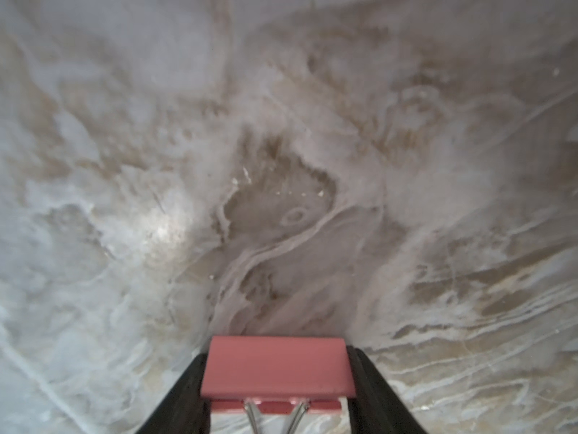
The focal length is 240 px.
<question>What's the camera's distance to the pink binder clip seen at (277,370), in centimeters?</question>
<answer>8.0 centimeters</answer>
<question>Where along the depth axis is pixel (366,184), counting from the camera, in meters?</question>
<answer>0.078 meters</answer>
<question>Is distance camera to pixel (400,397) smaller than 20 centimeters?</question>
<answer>Yes</answer>
